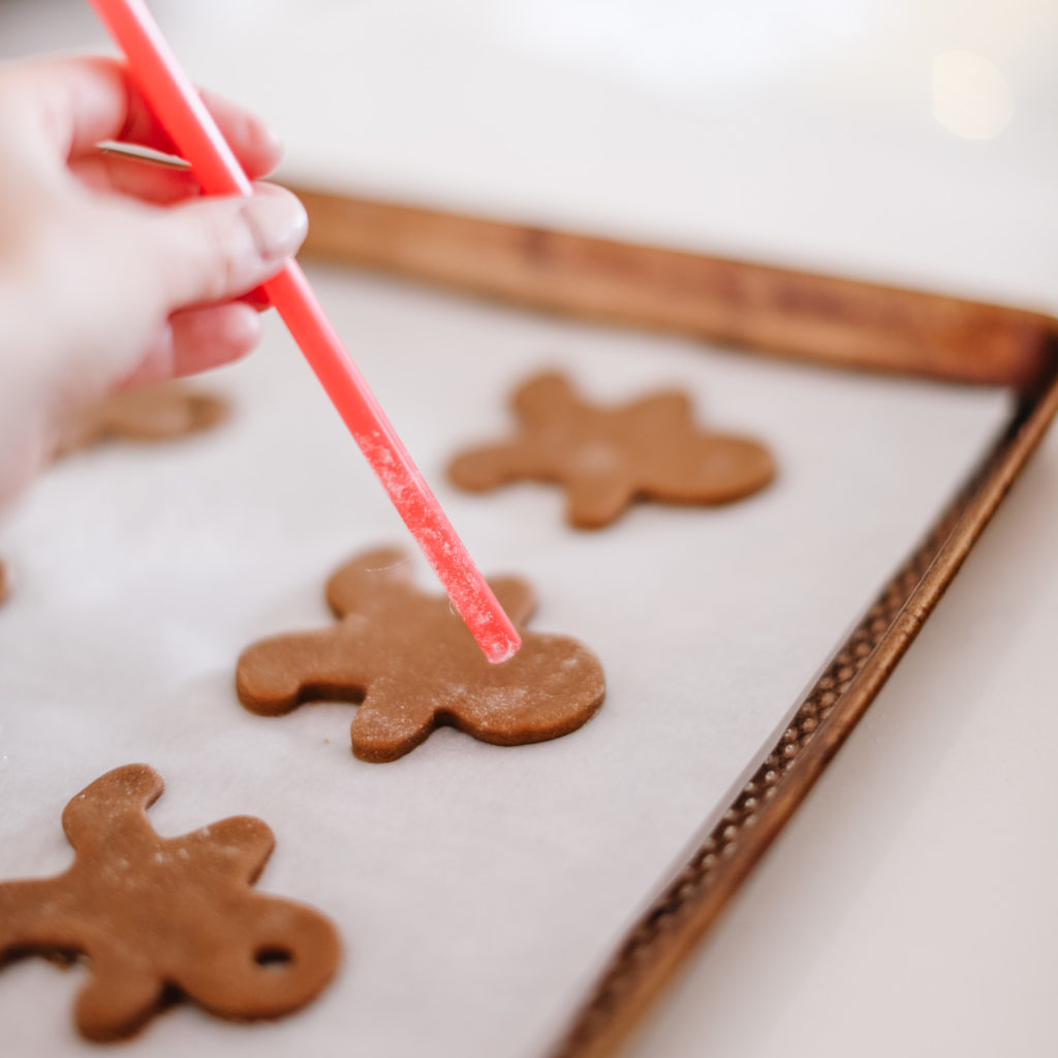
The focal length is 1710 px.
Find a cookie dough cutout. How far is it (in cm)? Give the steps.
Pixel: (421, 665)
Edges: (249, 650), (604, 688)
Apparent size = sqrt((604 - 249)**2 + (688 - 650)**2) = 357 px
True size ~ 7.3 cm
Depth = focal length * true size / apparent size = 1710 * 7.3 / 357 = 35.0 cm
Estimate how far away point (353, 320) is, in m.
0.486
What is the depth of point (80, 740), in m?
0.345
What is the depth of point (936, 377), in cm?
42.7
